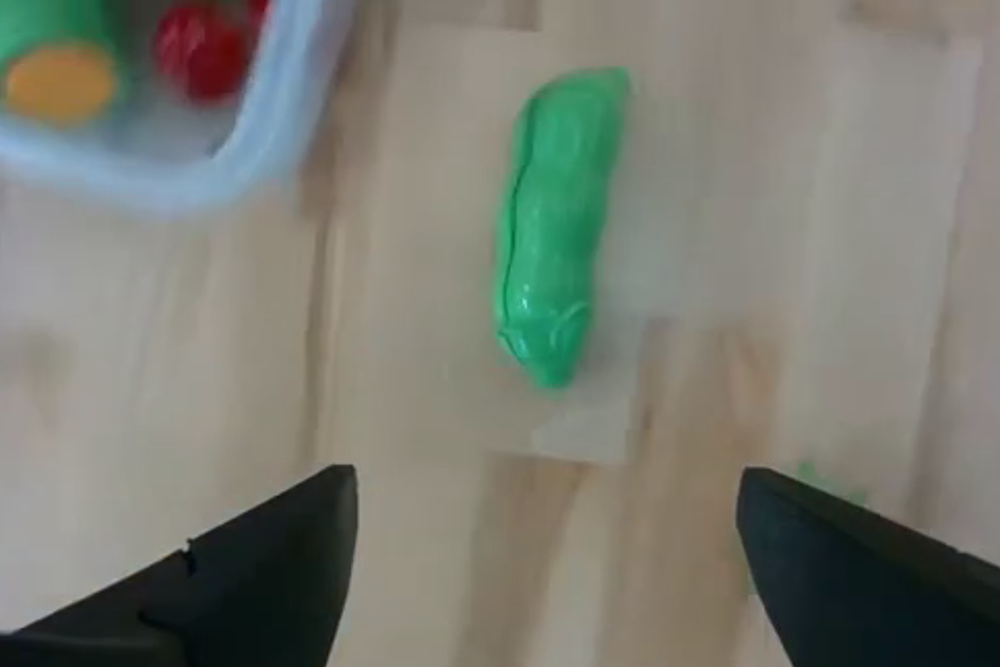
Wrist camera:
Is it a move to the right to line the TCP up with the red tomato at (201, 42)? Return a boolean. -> False
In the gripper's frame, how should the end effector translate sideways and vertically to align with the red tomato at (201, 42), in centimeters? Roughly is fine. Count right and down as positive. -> -10, -8
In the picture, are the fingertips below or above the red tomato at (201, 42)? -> Below
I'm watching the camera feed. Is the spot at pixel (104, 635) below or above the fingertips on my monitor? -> Below
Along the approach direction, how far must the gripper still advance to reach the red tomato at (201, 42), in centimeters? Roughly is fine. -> 13
